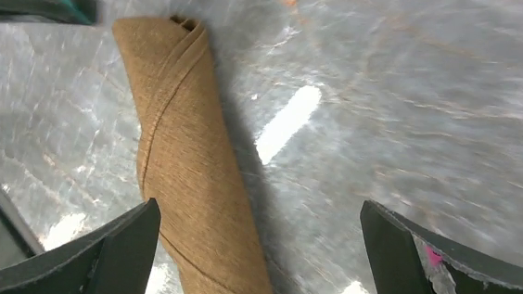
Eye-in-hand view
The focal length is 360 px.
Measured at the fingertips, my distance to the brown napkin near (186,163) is 87 mm.
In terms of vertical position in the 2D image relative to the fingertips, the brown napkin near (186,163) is further up.
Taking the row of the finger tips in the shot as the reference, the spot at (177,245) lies below it.
